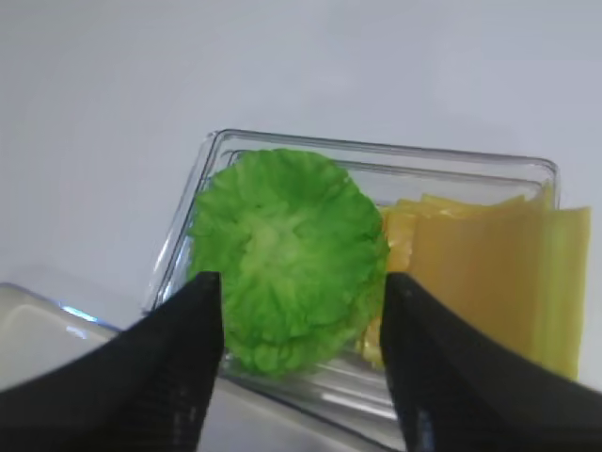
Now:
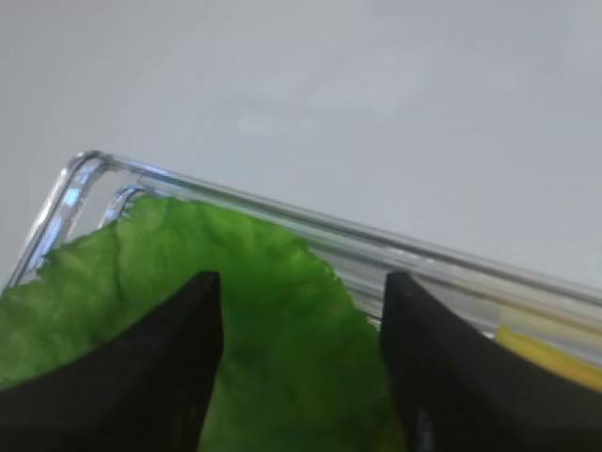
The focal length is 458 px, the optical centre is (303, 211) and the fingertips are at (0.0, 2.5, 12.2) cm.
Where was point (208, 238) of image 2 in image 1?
[284, 166]
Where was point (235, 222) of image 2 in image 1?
[299, 156]
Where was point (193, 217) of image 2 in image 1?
[275, 156]
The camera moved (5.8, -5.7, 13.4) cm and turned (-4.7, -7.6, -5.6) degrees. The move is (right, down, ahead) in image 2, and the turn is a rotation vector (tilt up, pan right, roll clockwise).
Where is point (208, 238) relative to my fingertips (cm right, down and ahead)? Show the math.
Match in image 1: (284, 166)
Lens distortion: small
With the camera's turn undone = (284, 166) rotated by (4.7, 7.6, 5.6) degrees = (351, 129)
Parallax in x = 351 - 208 = 143 px
Pixels from centre = 351 - 303 = 48 px
Depth = (focal length * move right - pixels from centre * move ahead) / parallax = (458 * 5.8 - 48 * 13.4) / 143 = (2656.4 - 643.2) / 143 = 2013.2 / 143 = 14.1 cm
Right of the camera = (x - centre x) * depth / focal length = (208 - 303) * 14.1 / 458 = -2.9 cm
Down from the camera = (y - centre y) * depth / focal length = (238 - 211) * 14.1 / 458 = 0.8 cm
From the fingertips = (right, down, depth) - fingertips = (-2.9, 0.8, 14.1) - (0.0, 2.5, 12.2) = (-2.9, -1.7, 1.9) cm
If I closed now, would that point be between the fingertips? no
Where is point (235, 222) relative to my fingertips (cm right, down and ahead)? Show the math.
Match in image 1: (299, 156)
Lens distortion: small
With the camera's turn undone = (299, 156) rotated by (4.7, 7.6, 5.6) degrees = (368, 120)
Parallax in x = 368 - 235 = 133 px
Pixels from centre = 368 - 303 = 65 px
Depth = (focal length * move right - pixels from centre * move ahead) / parallax = (458 * 5.8 - 65 * 13.4) / 133 = (2656.4 - 871) / 133 = 1785.4 / 133 = 13.4 cm
Right of the camera = (x - centre x) * depth / focal length = (235 - 303) * 13.4 / 458 = -2.0 cm
Down from the camera = (y - centre y) * depth / focal length = (222 - 211) * 13.4 / 458 = 0.3 cm
From the fingertips = (right, down, depth) - fingertips = (-2.0, 0.3, 13.4) - (0.0, 2.5, 12.2) = (-2.0, -2.2, 1.2) cm
If I closed now, would that point be between the fingertips? no
